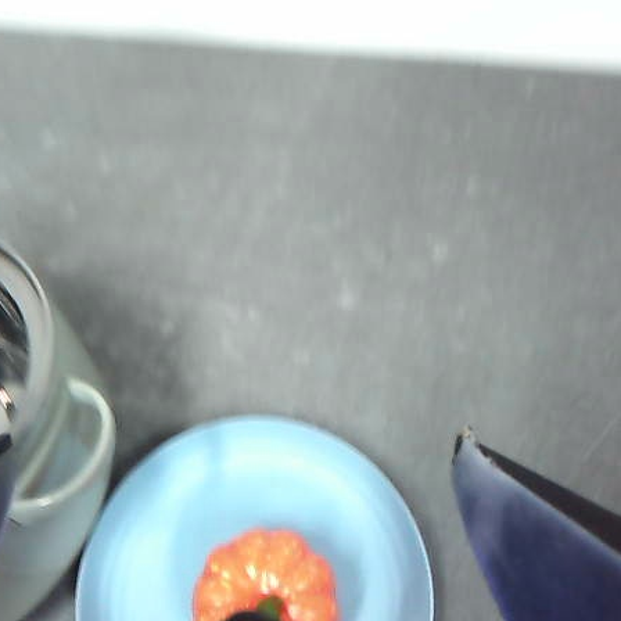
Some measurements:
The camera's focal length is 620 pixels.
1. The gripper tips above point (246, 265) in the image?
No.
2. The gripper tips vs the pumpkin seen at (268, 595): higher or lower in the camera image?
The gripper tips are higher in the camera image.
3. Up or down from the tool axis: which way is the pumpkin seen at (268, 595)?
Go down.
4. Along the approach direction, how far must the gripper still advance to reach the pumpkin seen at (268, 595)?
Around 13.0 centimeters to go.
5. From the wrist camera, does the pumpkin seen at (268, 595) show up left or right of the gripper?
I'd say right.
